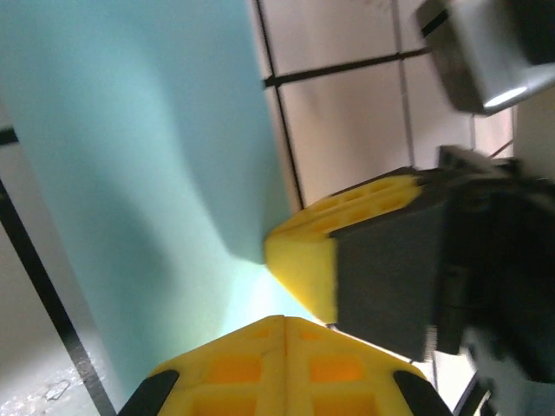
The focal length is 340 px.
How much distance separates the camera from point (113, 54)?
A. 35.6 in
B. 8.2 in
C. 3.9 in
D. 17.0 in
C.
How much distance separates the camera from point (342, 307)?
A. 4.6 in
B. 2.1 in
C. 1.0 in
A.
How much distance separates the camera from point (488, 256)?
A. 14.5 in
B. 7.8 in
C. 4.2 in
C.
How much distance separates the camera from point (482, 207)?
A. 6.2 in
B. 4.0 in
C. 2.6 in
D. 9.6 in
B.
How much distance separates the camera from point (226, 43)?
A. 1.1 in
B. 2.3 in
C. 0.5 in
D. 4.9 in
D.
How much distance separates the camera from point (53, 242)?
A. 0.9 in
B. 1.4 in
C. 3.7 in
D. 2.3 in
C.
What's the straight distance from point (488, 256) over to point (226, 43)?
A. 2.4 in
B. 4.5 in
B.
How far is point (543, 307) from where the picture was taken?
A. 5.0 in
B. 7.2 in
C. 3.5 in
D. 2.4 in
C.
